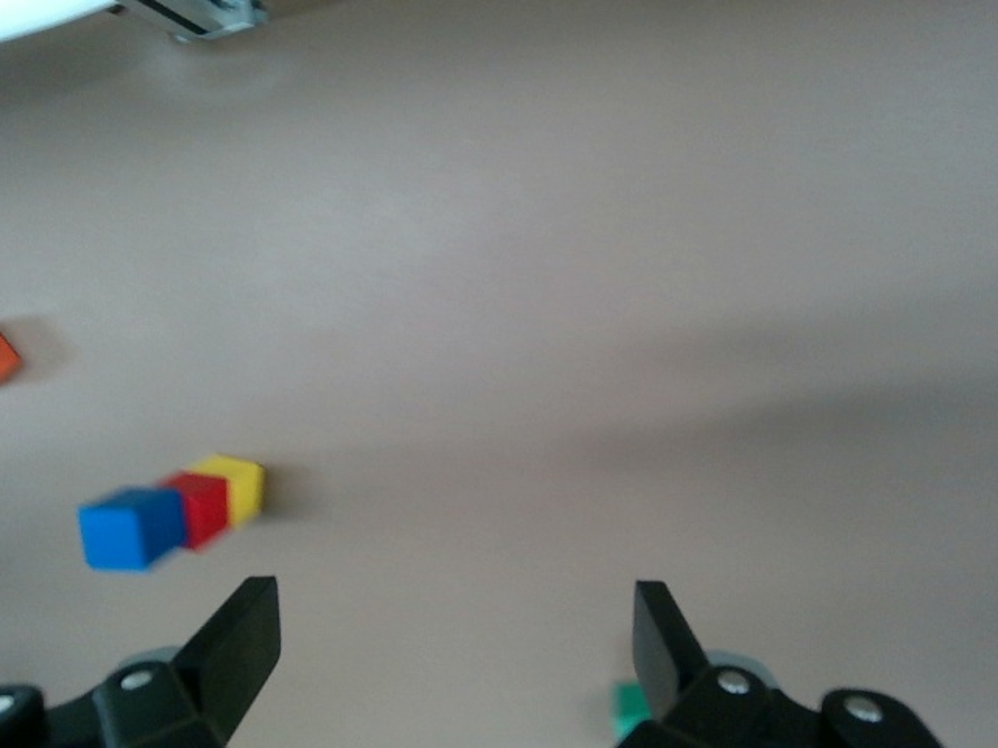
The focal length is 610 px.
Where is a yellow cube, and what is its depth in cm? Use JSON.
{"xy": [244, 476], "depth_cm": 55.2}
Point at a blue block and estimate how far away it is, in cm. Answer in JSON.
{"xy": [133, 525], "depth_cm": 42.6}
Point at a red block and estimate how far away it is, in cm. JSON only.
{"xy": [203, 491], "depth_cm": 48.8}
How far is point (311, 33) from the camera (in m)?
0.502
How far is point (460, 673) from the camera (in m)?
0.588
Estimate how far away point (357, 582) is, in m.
0.589
